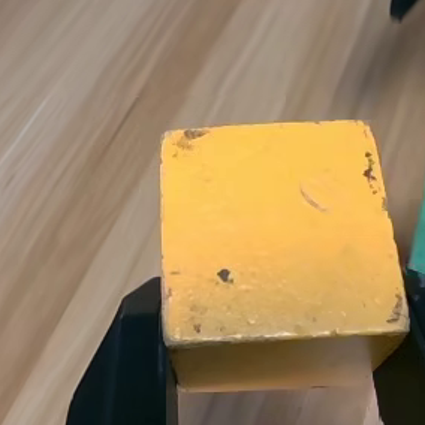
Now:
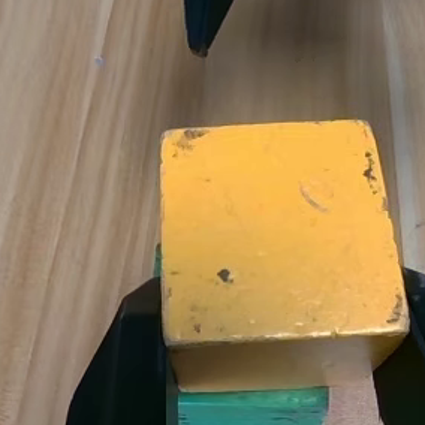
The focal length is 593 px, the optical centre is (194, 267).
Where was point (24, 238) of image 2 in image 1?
hidden
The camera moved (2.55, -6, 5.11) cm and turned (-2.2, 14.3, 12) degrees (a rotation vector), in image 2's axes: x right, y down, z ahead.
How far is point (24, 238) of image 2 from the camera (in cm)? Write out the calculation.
Match in image 1: hidden, so can't triangulate
Depth ≈ 24.3 cm
